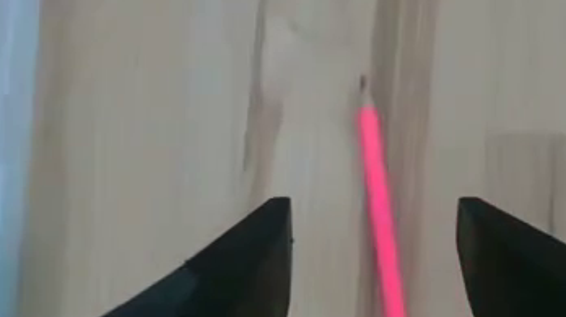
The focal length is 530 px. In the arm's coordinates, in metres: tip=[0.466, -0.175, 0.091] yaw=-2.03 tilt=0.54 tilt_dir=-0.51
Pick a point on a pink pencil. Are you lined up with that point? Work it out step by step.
Pink pencil: pixel (378, 225)
Going straight down, the gripper lands at: (350, 228)
Gap right in the picture ~ 0.011 m
Gap up in the picture ~ 0.001 m
Picture right, in the arm's axes = (cos(yaw), sin(yaw)) = (cos(-2.03), sin(-2.03)) = (-0.443, -0.896)
Picture up, in the arm's axes = (-sin(yaw), cos(yaw)) = (0.896, -0.443)
Move = gap right * picture right + gap up * picture up = 0.011 * (-0.443, -0.896) + 0.001 * (0.896, -0.443) = (-0.004, -0.010) m
Goal = tip + move = (0.466, -0.175) + (-0.004, -0.010) = (0.462, -0.185) m
Distance to move = sqrt((-0.004)**2 + (-0.010)**2) = 0.011 m
Lined up (within 0.02 m)? 0.011 < 0.02, so yes
